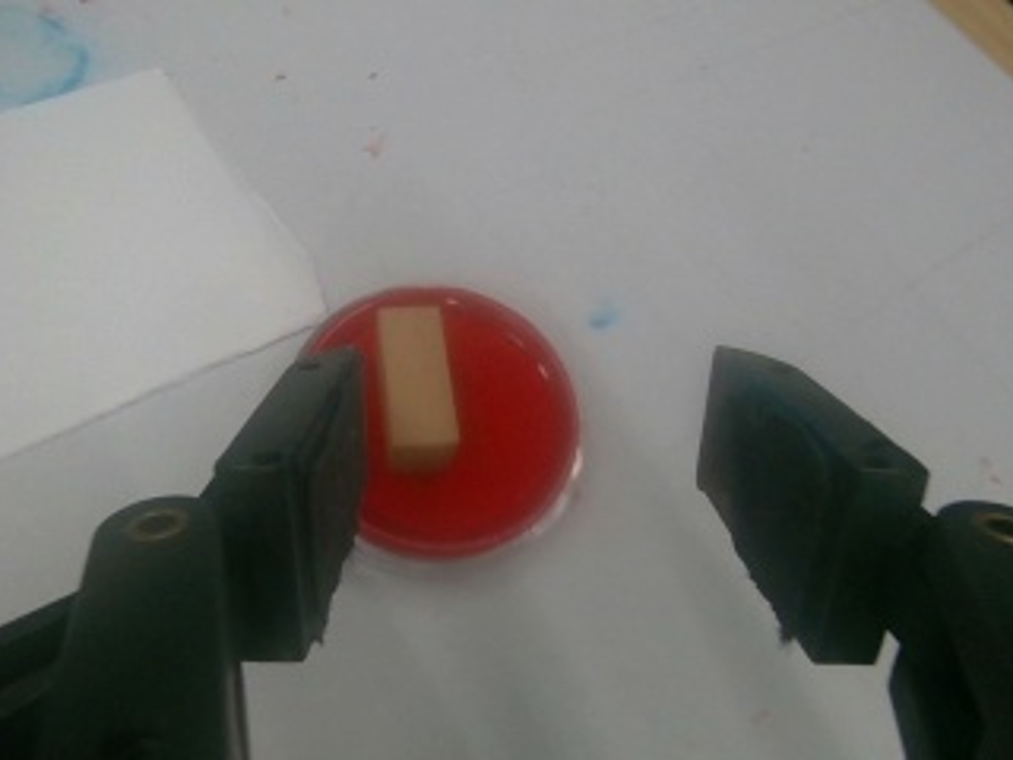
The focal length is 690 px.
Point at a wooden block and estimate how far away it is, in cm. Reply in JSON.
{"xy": [413, 375], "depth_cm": 15.9}
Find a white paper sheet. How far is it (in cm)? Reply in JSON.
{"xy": [55, 261], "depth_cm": 19.4}
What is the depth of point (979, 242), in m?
0.275
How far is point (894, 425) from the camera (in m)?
0.228
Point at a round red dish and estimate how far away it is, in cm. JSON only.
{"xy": [441, 514], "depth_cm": 16.9}
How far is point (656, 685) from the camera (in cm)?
17.8
